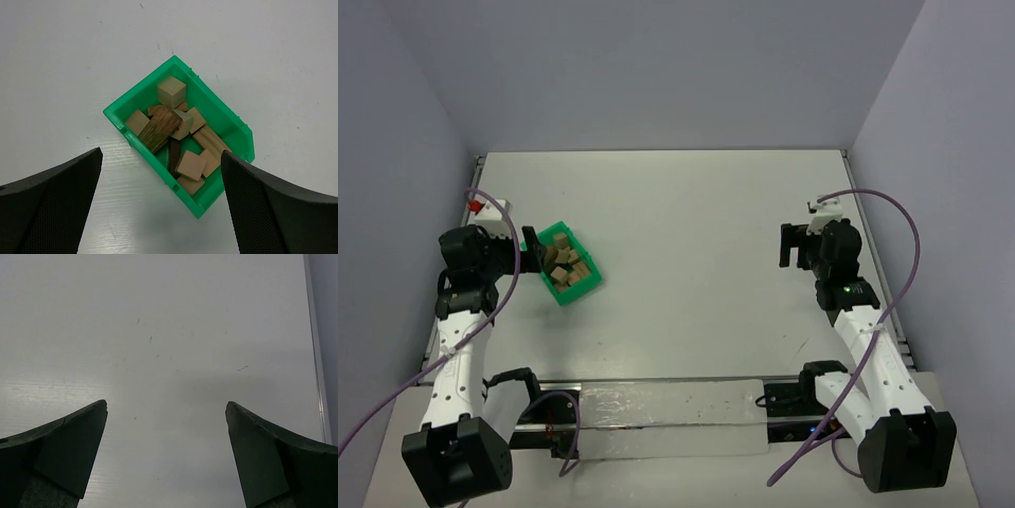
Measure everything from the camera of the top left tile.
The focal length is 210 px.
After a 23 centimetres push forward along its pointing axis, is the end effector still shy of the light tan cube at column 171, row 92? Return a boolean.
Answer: false
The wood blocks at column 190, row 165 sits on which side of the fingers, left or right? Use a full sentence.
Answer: In this image, the wood blocks at column 190, row 165 sits on the gripper's right.
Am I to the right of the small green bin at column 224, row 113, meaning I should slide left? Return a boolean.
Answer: false
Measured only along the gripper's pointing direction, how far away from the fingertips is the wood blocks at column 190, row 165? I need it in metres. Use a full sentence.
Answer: The remaining forward travel before the fingers are even with the wood blocks at column 190, row 165 is 0.046 metres.
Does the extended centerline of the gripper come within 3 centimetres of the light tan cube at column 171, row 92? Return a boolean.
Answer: false
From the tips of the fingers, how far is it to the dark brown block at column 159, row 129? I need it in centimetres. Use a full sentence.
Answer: From the fingertips, the distance to the dark brown block at column 159, row 129 comes to 11.3 centimetres.
